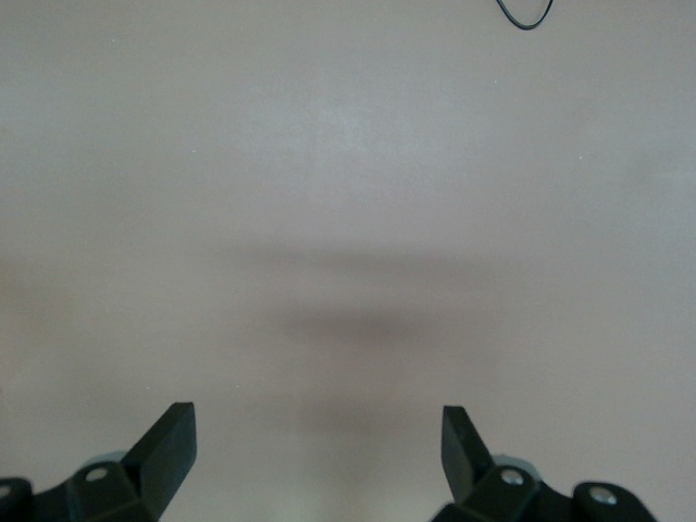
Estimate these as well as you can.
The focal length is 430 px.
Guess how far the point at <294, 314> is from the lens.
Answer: 58.9 cm
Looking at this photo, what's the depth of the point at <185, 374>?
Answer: 60.3 cm
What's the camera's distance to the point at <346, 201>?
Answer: 55.9 cm
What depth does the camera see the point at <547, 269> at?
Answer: 57.9 cm
